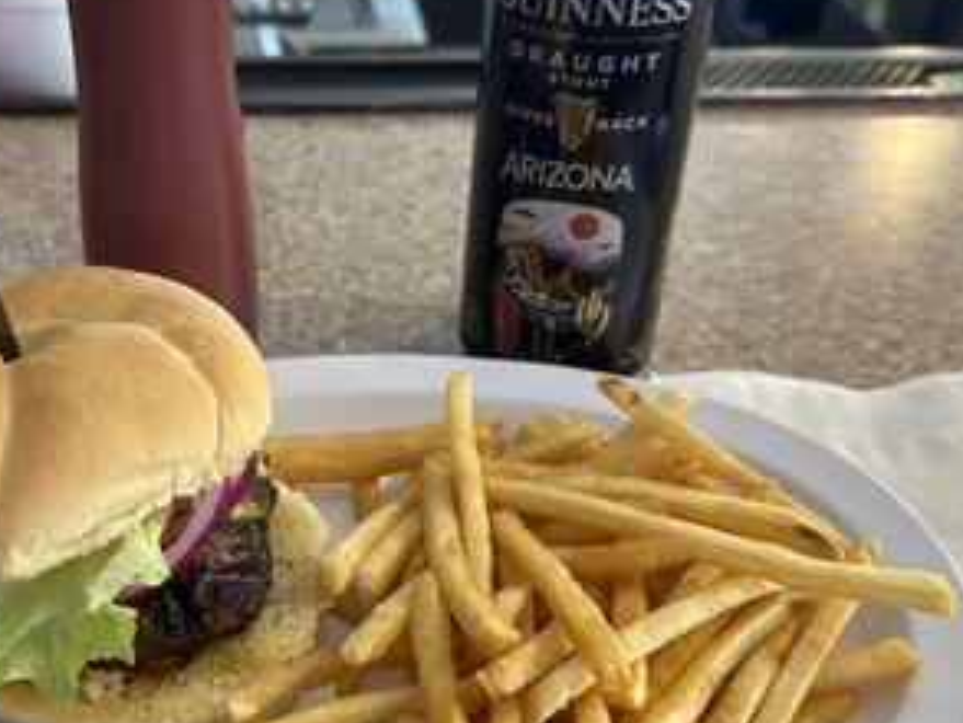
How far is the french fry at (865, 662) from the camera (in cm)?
30.5
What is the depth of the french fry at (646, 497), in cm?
32.7
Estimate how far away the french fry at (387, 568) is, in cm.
33.6
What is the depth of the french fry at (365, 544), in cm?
34.1
